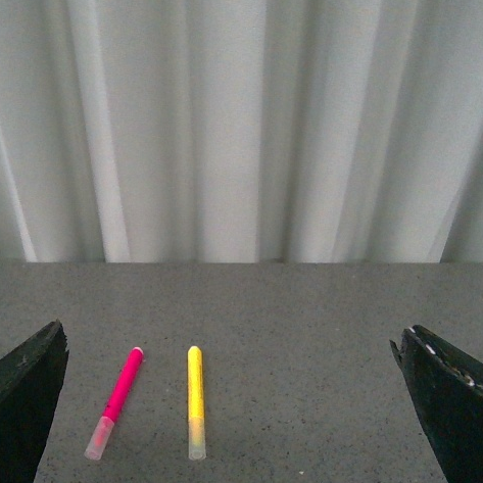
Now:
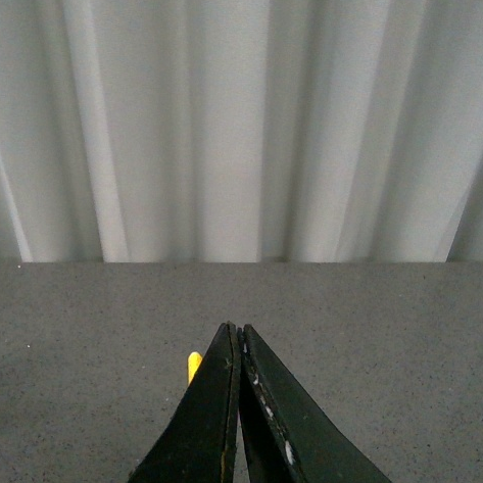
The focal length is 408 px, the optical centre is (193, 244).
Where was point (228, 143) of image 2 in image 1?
[227, 146]
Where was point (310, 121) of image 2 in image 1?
[306, 125]
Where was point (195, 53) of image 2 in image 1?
[195, 60]
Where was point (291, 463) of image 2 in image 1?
on the gripper
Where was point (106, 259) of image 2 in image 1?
[108, 260]
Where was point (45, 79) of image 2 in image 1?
[51, 84]
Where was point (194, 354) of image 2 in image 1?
[194, 348]
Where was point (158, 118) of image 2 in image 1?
[160, 122]
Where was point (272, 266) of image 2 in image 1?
[269, 266]
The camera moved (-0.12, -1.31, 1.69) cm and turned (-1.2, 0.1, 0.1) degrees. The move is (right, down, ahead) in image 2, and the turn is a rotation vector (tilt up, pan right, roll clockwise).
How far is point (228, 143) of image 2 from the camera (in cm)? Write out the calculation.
Match in image 1: (227, 146)
Lens distortion: small
Corrected for the turn = (227, 146) rotated by (1.2, -0.1, -0.1) degrees = (226, 137)
Shift in y = 137 - 143 = -6 px, too small to triangulate
Depth by eye ~ 54.3 cm
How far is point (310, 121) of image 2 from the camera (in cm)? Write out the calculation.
Match in image 1: (306, 125)
Lens distortion: small
Corrected for the turn = (306, 125) rotated by (1.2, -0.1, -0.1) degrees = (306, 116)
Shift in y = 116 - 121 = -5 px, too small to triangulate
Depth by eye ~ 54.8 cm
